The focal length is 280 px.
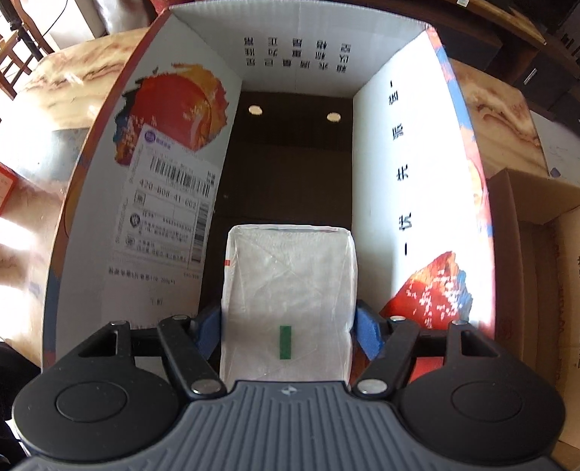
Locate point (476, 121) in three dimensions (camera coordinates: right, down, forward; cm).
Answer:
(33.8, -20.8, 39.9)

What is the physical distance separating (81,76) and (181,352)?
27.24 inches

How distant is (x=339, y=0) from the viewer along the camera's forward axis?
0.71 m

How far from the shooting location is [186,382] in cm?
5.9

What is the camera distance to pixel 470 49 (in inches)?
28.66

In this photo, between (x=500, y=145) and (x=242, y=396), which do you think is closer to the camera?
(x=242, y=396)

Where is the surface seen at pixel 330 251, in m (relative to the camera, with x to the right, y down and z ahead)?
(0.018, 0.007, 0.122)

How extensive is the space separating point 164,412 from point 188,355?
0.02 meters

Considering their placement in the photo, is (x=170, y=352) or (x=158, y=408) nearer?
(x=158, y=408)

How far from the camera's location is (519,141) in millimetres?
396

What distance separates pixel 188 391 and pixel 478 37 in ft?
4.04

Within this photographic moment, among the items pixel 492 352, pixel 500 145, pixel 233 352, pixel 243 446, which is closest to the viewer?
pixel 243 446

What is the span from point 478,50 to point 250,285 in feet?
3.92

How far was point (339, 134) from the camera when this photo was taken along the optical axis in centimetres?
26.4

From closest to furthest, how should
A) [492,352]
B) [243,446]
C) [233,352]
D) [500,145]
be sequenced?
[243,446]
[492,352]
[233,352]
[500,145]

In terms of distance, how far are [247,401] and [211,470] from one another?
0.78 inches

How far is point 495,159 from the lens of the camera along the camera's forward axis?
15.00 inches

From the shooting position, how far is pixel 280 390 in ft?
0.19

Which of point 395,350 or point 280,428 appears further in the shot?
point 395,350

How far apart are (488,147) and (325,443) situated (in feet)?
1.70

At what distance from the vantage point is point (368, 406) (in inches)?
2.03

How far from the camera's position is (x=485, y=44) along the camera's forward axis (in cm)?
68.5

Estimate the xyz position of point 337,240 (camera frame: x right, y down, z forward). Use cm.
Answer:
(2.1, 0.2, 12.3)
